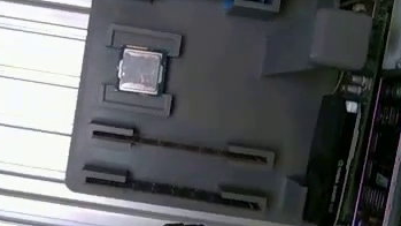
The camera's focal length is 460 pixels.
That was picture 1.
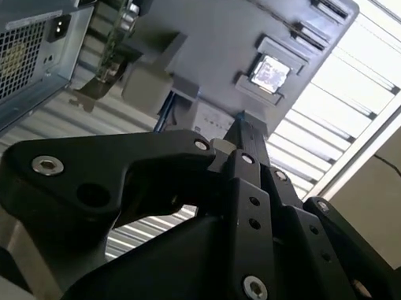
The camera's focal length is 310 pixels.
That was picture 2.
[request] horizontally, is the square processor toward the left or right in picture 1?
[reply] left
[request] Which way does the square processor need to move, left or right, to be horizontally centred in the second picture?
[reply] left
